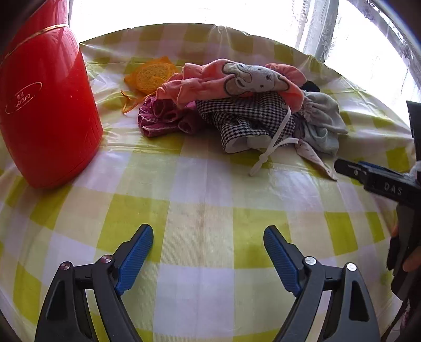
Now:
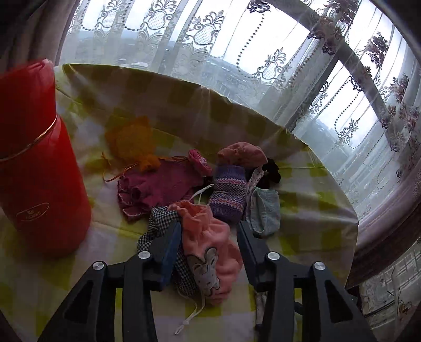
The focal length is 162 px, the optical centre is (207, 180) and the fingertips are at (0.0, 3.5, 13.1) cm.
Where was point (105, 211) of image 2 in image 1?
[122, 136]
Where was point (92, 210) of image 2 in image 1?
[105, 136]
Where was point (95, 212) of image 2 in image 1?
[109, 138]
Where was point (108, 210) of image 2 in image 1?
[125, 135]
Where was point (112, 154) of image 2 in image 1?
[132, 91]
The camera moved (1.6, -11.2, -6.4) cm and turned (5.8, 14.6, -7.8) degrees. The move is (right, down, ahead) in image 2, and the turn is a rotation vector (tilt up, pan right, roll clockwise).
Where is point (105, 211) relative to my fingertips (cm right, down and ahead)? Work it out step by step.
Match in image 1: (122, 136)
Lens distortion: too large to triangulate
Estimated depth ≈ 22.5 cm
Right of the camera ≈ -16.7 cm
Down from the camera ≈ 5.1 cm
Offset = (right, down, depth) - fingertips = (-16.7, 5.1, 22.5) - (0.0, 3.5, 13.1) = (-16.7, 1.6, 9.4) cm
Is that point where the fingertips would close? no
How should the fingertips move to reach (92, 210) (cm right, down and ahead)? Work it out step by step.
Match in image 1: (105, 136)
Lens distortion: too large to triangulate
Estimated depth ≈ 21.4 cm
Right of the camera ≈ -19.0 cm
Down from the camera ≈ 4.8 cm
Offset = (right, down, depth) - fingertips = (-19.0, 4.8, 21.4) - (0.0, 3.5, 13.1) = (-19.0, 1.3, 8.3) cm
Is that point where the fingertips would close? no
